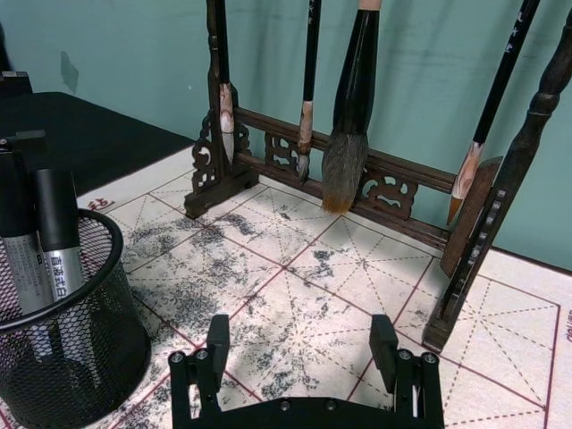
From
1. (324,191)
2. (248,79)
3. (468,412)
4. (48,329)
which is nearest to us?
(48,329)

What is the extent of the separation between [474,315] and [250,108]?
1.090ft

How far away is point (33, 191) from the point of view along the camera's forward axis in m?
0.188

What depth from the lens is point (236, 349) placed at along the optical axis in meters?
0.241

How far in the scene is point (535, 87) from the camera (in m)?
0.271

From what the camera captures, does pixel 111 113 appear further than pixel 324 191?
Yes

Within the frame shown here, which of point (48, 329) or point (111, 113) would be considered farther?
point (111, 113)

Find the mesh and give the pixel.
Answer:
(100, 326)

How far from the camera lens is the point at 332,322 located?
0.856ft

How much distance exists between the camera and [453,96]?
0.306 m

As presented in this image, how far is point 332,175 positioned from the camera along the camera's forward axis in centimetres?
25.1

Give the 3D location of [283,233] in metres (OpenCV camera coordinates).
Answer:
(0.000, 0.019, 0.344)

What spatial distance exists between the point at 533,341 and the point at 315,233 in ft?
0.620

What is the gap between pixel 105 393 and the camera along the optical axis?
0.647ft

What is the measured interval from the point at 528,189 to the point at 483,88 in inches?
3.83

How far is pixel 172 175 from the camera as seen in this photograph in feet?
1.412

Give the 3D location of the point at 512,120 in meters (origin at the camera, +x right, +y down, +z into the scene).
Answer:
(0.190, -0.079, 0.290)

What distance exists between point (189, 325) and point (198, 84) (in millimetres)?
342
